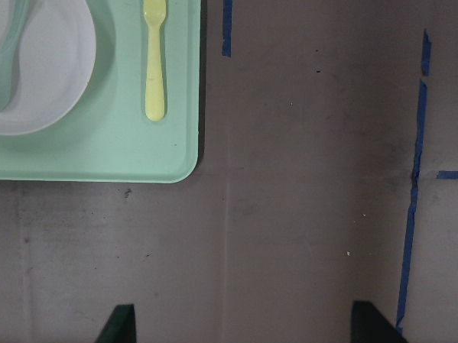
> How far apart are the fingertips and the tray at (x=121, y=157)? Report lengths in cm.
30.5
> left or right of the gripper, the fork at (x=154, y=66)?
left
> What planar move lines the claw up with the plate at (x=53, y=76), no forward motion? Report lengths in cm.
left 19.9 and up 15.2
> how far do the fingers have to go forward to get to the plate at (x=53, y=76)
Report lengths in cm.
26.6
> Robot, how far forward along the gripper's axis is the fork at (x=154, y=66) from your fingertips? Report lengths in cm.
26.8
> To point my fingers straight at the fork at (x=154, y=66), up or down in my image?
up
